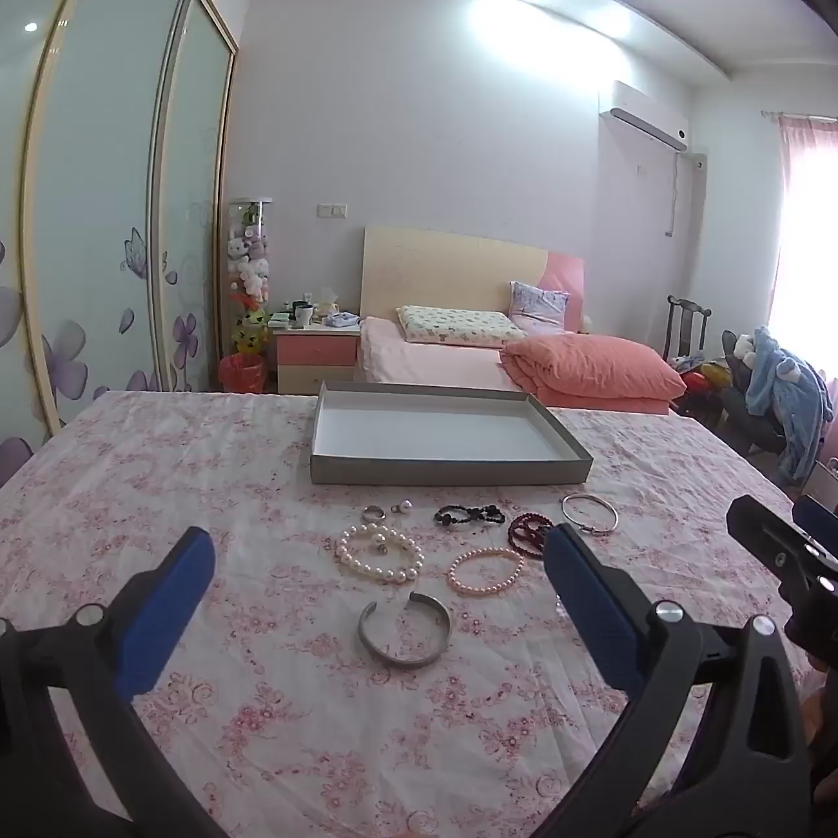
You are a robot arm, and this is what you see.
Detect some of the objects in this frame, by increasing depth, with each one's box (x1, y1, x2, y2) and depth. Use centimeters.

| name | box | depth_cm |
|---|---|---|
| white pearl bracelet | [335, 523, 424, 585] | 33.3 |
| black bracelet | [434, 504, 506, 527] | 36.1 |
| silver ring | [361, 505, 386, 523] | 37.1 |
| gray rectangular tray | [310, 382, 593, 486] | 51.0 |
| pink folded quilt | [501, 333, 686, 413] | 130.1 |
| red trash bin | [219, 353, 268, 393] | 198.8 |

